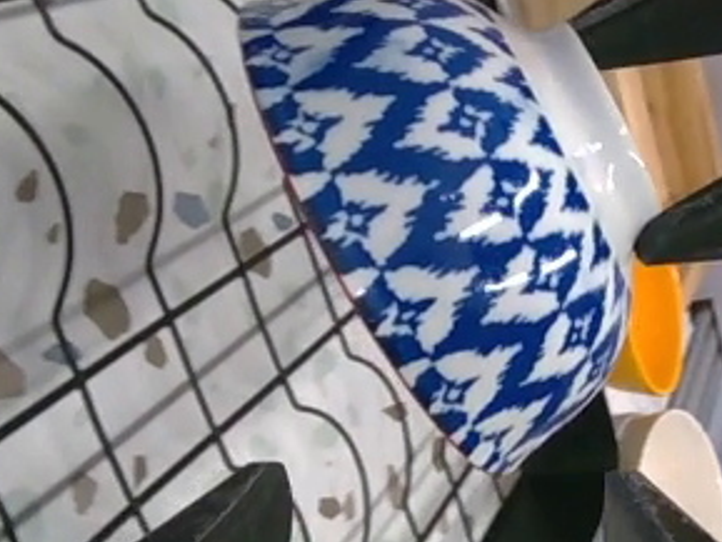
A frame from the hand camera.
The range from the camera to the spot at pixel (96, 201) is 29cm.
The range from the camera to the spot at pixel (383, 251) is 16cm.
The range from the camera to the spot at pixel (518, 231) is 17cm.
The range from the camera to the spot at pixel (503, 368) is 17cm.
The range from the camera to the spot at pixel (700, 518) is 50cm.
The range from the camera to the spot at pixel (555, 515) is 41cm.
